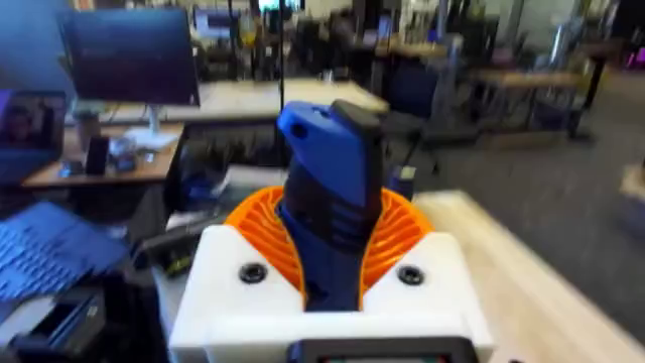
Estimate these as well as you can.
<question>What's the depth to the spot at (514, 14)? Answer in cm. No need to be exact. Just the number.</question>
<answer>452</answer>
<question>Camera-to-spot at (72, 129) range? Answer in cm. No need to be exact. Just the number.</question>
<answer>166</answer>
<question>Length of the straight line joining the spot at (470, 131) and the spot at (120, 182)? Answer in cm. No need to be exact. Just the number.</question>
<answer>392</answer>
